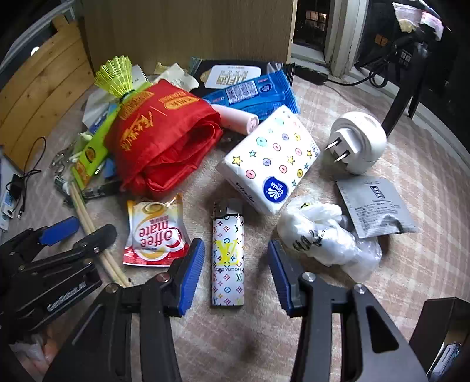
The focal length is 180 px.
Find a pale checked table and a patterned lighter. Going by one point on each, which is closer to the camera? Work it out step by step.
Pale checked table: pixel (337, 97), depth ≈ 20.1 cm
Patterned lighter: pixel (227, 255), depth ≈ 12.2 cm
Depths: 12.2 < 20.1
Closer to the camera: patterned lighter
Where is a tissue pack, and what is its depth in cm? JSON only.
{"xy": [271, 158], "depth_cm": 11.9}
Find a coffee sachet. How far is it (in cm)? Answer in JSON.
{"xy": [154, 231], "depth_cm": 13.3}
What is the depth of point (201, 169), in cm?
16.5
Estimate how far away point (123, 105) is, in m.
0.143
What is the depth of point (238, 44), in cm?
17.8
